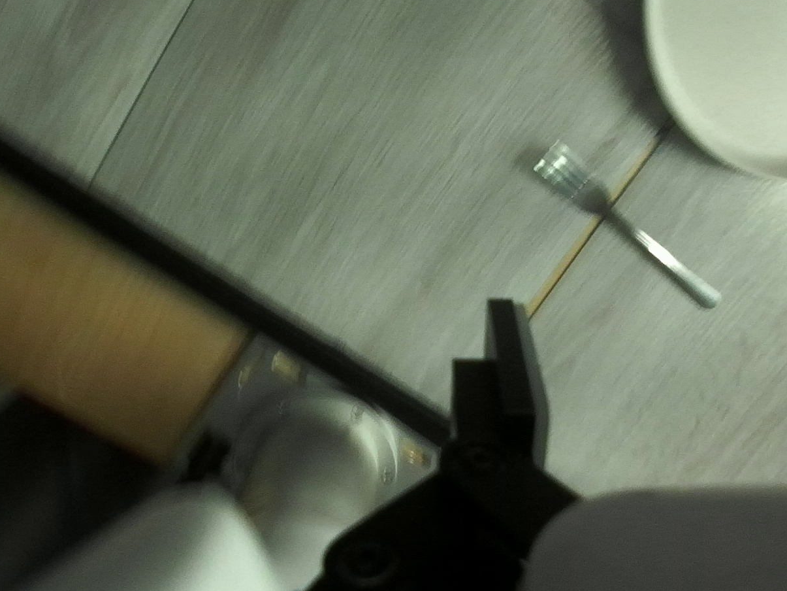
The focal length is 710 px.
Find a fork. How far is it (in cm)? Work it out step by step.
Position in the image: (562, 169)
Edges: (544, 153), (716, 303)
Size in the image = sqrt((716 - 544)^2 + (303 - 153)^2) = 228 px
Real size ≈ 17.5 cm
Depth = focal length * real size / size in the image = 710 * 17.5 / 228 = 54.5 cm
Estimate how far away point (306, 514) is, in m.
0.393
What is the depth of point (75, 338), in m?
0.522
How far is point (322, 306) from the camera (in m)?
0.525
